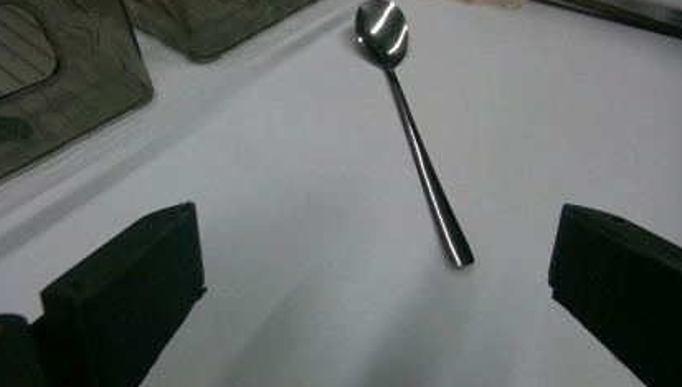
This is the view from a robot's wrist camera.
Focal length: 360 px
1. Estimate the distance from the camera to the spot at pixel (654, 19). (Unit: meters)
roughly 0.292 meters
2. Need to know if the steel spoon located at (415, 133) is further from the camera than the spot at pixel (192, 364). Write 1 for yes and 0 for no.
1
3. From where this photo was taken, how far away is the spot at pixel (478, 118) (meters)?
roughly 0.203 meters
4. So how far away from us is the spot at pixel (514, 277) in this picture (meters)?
roughly 0.146 meters
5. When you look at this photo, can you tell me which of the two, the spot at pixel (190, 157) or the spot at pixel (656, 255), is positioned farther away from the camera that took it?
the spot at pixel (190, 157)
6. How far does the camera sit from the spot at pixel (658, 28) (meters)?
roughly 0.293 meters
